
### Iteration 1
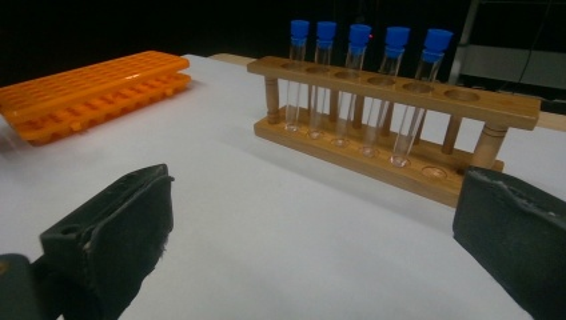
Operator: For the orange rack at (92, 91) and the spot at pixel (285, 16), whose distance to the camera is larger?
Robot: the spot at pixel (285, 16)
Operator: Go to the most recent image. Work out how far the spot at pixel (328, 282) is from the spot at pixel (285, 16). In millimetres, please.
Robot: 1569 millimetres
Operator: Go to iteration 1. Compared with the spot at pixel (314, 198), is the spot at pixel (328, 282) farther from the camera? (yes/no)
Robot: no

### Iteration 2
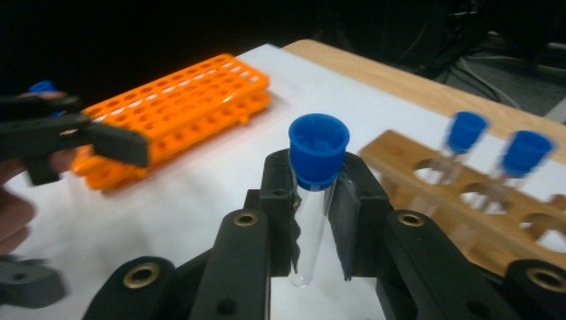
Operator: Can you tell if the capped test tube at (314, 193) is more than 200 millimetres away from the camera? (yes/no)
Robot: no
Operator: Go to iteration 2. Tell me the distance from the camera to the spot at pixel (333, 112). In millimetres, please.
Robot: 381 millimetres
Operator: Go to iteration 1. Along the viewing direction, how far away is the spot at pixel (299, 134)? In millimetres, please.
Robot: 313 millimetres
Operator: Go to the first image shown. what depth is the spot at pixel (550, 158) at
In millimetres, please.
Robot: 278 millimetres
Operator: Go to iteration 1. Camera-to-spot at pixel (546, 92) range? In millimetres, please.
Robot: 1658 millimetres
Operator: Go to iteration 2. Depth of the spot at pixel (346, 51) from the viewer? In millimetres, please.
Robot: 1497 millimetres
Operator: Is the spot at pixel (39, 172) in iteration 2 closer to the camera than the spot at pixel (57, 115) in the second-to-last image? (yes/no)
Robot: yes
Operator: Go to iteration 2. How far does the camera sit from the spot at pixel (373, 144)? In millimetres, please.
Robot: 201 millimetres
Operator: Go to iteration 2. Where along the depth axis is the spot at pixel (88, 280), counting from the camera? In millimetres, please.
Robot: 247 millimetres
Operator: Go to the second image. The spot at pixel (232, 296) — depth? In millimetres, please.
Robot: 45 millimetres
